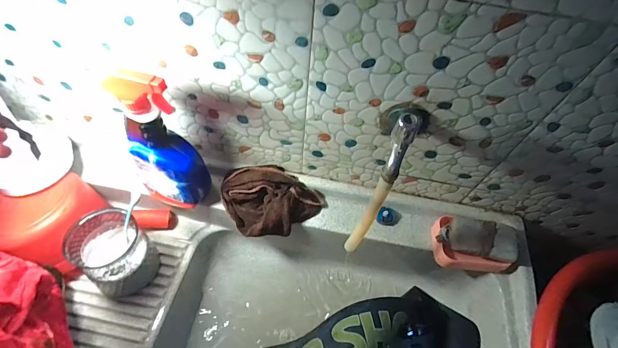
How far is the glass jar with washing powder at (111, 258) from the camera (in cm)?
53.3
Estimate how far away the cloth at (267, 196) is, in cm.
58.8
